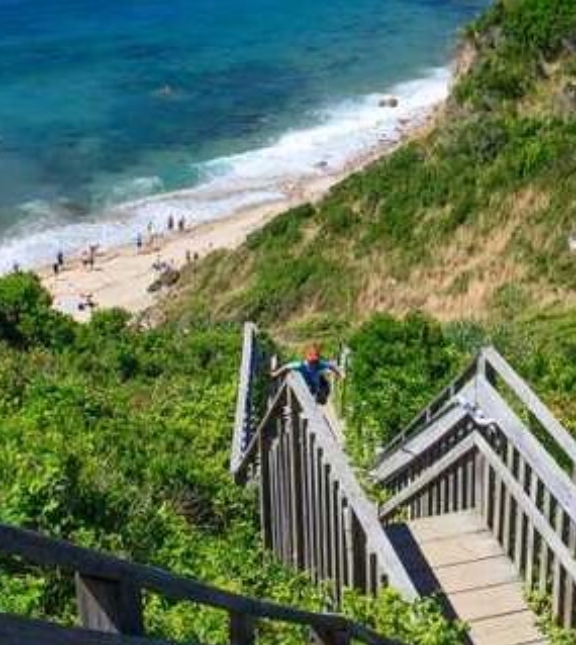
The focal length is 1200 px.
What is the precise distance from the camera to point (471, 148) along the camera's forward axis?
25.0 m

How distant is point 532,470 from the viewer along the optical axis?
733cm

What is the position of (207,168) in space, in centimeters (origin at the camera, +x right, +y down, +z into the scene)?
(-268, -513, 4004)

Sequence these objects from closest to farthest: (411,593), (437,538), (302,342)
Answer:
(411,593) < (437,538) < (302,342)

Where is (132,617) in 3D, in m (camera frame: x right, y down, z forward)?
(-0.35, 0.66, 2.73)

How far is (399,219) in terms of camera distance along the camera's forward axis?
2423 cm

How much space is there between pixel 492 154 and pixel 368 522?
745 inches

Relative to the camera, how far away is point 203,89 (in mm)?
46558

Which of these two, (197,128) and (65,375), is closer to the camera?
(65,375)

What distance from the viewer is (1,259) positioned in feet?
112

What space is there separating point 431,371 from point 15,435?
6.01 m

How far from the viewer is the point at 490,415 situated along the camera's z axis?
804 cm

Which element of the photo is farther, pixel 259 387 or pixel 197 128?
pixel 197 128

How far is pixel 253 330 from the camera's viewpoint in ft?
41.7

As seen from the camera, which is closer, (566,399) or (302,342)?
(566,399)

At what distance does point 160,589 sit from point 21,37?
53344 mm

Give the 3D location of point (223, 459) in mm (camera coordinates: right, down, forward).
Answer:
(-629, 1345, 11865)

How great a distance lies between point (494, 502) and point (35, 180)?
33.0 m

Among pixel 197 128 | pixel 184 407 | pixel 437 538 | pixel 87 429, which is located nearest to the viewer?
pixel 437 538

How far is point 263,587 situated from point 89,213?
3103 cm

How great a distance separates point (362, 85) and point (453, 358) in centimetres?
3468

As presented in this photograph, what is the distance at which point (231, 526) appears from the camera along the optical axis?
9.67 m

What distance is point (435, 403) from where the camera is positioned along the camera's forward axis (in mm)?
10398
